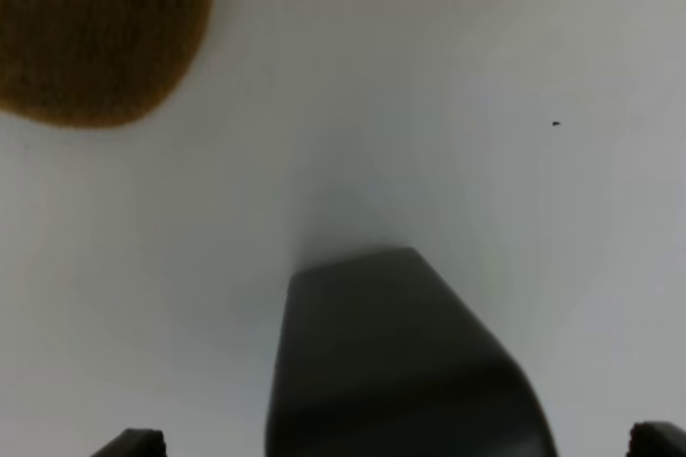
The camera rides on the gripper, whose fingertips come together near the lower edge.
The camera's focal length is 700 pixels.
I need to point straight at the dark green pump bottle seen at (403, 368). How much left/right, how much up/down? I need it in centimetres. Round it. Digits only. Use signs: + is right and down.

(+0, -3)

